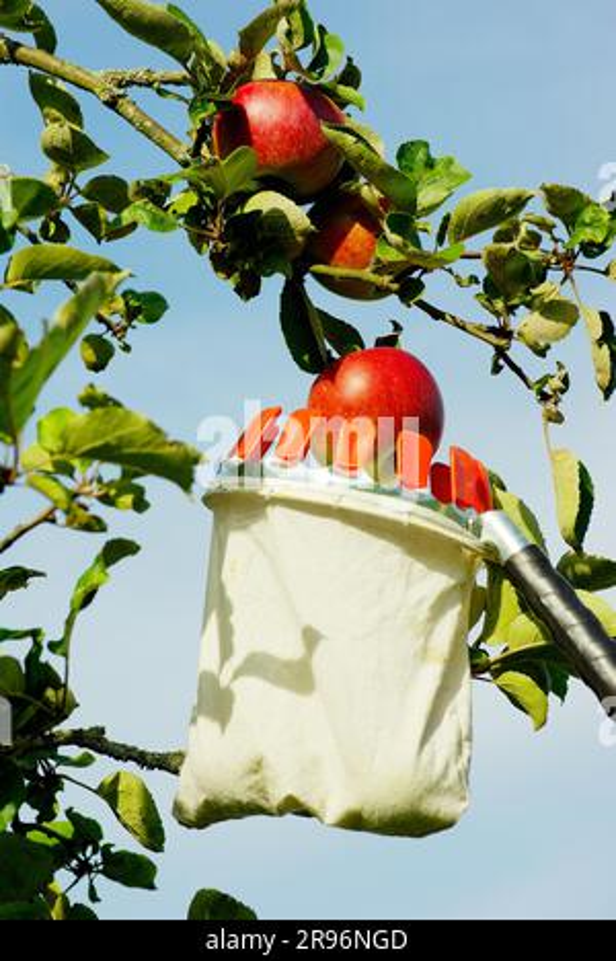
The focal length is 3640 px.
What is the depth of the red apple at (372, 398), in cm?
196.1
